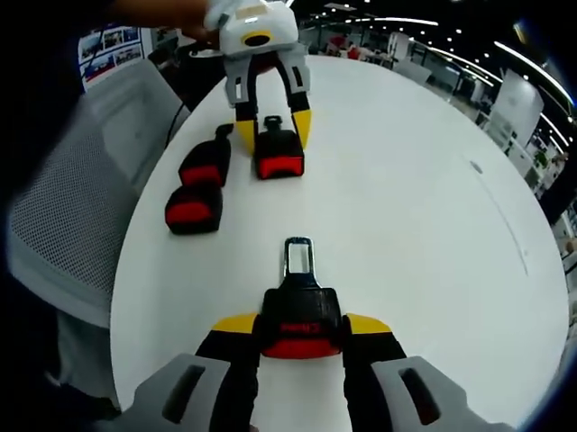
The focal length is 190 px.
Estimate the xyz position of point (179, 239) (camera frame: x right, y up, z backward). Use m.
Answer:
(-0.114, -0.017, -0.167)

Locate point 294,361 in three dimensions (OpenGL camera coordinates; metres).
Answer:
(0.000, -0.102, -0.114)

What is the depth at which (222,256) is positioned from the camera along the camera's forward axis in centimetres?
16.0

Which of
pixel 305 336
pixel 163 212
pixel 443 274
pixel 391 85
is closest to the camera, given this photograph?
pixel 305 336

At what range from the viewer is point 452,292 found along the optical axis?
0.139 metres

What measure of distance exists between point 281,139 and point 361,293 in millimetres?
185

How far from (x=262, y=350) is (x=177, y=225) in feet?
0.418

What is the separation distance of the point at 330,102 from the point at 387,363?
1.518 ft

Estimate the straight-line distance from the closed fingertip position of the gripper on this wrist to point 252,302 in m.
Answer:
0.039

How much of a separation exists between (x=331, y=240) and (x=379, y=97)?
20.50 inches

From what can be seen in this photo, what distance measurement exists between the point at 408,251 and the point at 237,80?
27.0 centimetres

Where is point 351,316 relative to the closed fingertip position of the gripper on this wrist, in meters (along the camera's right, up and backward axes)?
(0.030, 0.006, 0.025)

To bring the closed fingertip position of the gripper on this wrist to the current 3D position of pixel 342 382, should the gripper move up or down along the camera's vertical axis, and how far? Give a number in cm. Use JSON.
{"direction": "down", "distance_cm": 5.9}

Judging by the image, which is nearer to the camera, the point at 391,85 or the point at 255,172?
the point at 255,172

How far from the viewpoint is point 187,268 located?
152 millimetres

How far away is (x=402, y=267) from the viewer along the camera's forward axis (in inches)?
6.19

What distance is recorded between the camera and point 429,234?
0.584 ft

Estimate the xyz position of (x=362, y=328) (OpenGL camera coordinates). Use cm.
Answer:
(3.7, -5.6, -8.5)

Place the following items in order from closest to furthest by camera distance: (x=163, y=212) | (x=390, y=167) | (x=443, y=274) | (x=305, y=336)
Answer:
(x=305, y=336) < (x=443, y=274) < (x=163, y=212) < (x=390, y=167)

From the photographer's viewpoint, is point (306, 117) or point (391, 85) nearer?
point (306, 117)

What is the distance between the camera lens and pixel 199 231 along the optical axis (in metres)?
0.163

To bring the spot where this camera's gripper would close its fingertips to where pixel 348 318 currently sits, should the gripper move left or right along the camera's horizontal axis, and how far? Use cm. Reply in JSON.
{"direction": "right", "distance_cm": 2.8}

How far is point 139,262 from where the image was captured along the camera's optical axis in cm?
14.9

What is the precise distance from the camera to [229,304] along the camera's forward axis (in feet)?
0.450

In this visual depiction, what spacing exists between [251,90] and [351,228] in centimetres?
19.7

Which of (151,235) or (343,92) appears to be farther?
(343,92)

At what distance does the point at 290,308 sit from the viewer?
11.2 cm
